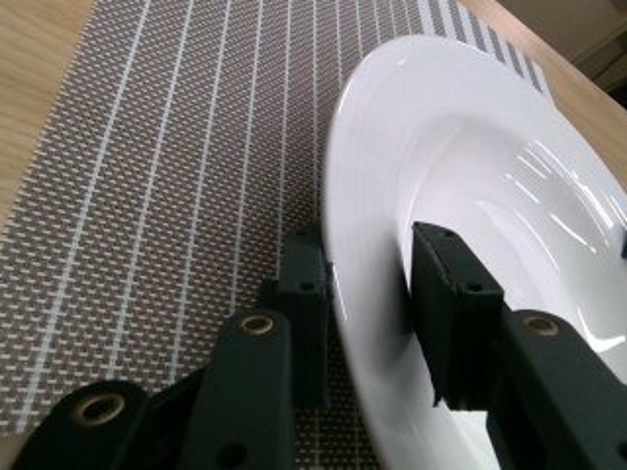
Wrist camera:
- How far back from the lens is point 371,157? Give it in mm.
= 97
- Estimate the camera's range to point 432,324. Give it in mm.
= 80
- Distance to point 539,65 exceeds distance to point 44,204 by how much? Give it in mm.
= 251
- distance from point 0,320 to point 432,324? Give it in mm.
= 83
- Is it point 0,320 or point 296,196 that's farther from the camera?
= point 296,196
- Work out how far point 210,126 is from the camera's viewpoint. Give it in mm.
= 131
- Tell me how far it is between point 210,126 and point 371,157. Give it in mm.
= 59
